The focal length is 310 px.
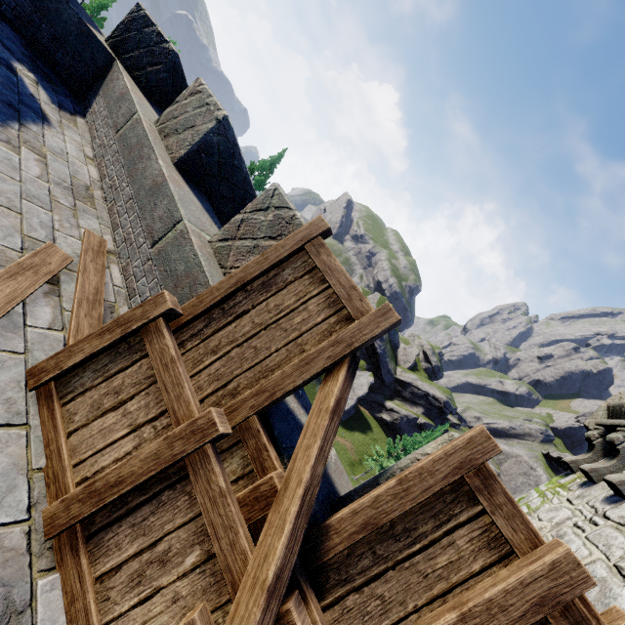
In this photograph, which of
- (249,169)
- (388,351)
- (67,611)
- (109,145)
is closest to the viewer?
(67,611)

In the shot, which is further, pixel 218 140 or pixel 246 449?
pixel 218 140

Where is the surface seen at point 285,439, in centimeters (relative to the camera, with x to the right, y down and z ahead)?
(-20, 95, 233)

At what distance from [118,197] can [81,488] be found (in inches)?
149

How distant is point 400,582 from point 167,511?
4.39ft

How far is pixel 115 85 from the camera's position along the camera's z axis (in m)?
5.43

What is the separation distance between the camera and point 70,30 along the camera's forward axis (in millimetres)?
5613

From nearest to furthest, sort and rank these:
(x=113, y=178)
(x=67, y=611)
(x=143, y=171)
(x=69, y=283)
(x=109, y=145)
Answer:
1. (x=67, y=611)
2. (x=69, y=283)
3. (x=143, y=171)
4. (x=113, y=178)
5. (x=109, y=145)

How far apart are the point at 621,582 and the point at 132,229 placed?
5.81 metres

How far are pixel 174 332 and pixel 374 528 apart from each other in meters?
2.00

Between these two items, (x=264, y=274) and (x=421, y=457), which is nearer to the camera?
(x=421, y=457)

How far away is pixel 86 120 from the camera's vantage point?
5562 millimetres

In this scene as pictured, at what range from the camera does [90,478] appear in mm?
1874

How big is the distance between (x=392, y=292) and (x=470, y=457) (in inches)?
3101

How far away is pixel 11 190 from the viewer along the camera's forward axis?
3.08 m

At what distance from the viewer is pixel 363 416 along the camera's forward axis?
177 ft

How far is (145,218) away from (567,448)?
304 feet

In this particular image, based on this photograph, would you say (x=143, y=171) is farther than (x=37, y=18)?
No

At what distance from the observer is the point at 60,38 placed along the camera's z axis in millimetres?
5664

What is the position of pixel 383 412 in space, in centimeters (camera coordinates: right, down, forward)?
(1275, 1803, 5628)

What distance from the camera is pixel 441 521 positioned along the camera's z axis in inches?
68.8

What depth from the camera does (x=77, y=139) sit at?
4.90m

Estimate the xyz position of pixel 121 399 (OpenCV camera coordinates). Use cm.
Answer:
(-125, 57, 204)
